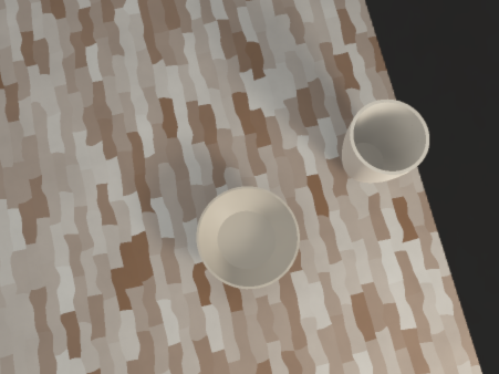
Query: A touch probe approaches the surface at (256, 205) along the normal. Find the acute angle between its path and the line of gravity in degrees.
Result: 48 deg.
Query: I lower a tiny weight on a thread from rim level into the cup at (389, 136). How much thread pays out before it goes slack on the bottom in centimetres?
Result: 9 centimeters.
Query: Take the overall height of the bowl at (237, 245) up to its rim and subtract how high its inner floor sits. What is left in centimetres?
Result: 3 centimeters.
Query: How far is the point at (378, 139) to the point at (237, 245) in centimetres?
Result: 21 centimeters.
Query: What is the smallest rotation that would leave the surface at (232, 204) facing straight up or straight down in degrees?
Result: 49 deg.
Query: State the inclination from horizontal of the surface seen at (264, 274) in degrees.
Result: 51 deg.
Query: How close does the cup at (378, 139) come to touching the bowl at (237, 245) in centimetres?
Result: 8 centimeters.
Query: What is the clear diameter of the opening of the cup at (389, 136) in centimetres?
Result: 7 centimeters.
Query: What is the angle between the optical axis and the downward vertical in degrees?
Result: 14 deg.
